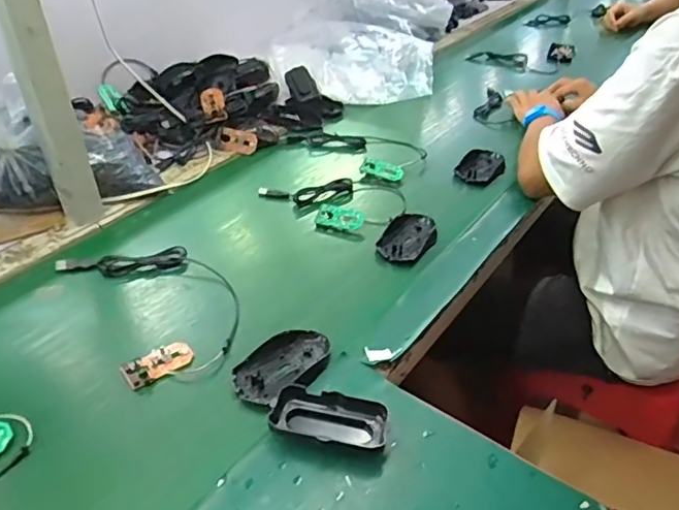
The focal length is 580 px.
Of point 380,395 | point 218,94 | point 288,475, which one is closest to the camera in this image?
point 288,475

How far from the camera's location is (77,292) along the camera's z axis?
0.736m

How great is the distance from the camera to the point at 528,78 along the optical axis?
1389 millimetres

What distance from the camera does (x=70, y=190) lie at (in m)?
0.789

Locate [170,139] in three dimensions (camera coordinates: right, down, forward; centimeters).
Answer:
(-28.1, -19.3, 99.7)

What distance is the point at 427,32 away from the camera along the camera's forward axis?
5.013ft

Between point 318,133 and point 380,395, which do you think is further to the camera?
point 318,133

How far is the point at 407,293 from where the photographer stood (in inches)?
30.70

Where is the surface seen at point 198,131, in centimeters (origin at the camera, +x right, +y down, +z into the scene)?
(-23.8, -21.0, 100.9)

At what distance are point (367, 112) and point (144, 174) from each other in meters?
0.513

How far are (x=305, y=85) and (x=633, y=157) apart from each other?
67.3 centimetres

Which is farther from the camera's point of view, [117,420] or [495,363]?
[495,363]

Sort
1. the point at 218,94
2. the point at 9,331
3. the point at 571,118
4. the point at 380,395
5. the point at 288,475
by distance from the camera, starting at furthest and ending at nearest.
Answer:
the point at 218,94, the point at 571,118, the point at 9,331, the point at 380,395, the point at 288,475

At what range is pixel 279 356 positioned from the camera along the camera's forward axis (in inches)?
25.12

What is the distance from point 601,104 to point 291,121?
0.558 metres

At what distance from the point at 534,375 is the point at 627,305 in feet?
1.000

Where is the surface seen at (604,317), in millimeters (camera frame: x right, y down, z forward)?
(415, 98, 874)

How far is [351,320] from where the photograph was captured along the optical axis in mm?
773

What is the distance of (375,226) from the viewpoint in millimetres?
845

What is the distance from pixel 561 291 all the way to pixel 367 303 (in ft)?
1.145

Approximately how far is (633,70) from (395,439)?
559mm

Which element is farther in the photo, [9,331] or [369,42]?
[369,42]

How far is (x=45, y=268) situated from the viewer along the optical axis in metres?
0.745
